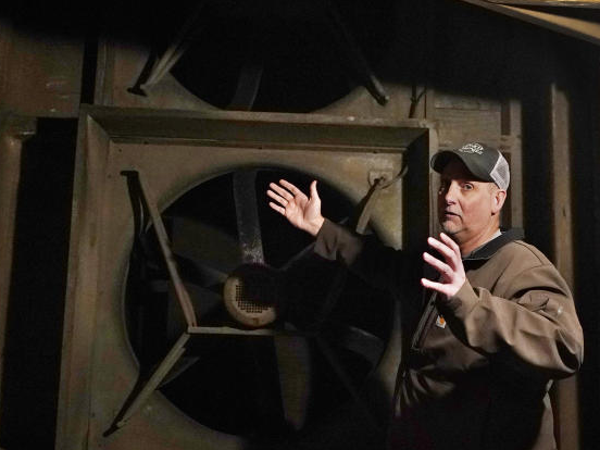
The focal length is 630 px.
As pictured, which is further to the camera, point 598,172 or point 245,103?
point 245,103

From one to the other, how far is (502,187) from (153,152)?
63.3 inches

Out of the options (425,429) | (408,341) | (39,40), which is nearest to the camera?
(425,429)

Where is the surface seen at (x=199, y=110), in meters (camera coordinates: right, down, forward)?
(-0.45, -0.51, 2.83)

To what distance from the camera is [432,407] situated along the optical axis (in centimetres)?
210

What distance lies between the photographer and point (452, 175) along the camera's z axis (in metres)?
2.42

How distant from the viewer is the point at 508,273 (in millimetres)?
2108

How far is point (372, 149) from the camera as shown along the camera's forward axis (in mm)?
3077

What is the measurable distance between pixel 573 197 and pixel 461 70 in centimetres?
90

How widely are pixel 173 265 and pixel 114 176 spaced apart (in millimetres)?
525

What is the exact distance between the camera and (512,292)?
204 centimetres

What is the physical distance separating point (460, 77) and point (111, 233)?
1946 millimetres

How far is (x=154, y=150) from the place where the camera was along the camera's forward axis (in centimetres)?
302

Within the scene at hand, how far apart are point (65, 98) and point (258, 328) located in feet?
4.96

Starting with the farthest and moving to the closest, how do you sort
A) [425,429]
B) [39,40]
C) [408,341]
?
1. [39,40]
2. [408,341]
3. [425,429]

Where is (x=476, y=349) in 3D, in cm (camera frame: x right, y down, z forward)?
(49, 35, 176)

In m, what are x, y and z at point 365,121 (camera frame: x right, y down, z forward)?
(0.29, -0.46, 2.84)

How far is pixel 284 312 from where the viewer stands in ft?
9.45

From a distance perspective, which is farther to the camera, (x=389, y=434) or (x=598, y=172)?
(x=598, y=172)

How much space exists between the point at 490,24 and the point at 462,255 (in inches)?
62.7

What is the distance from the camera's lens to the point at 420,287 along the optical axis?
8.17 ft

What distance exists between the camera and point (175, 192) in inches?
119
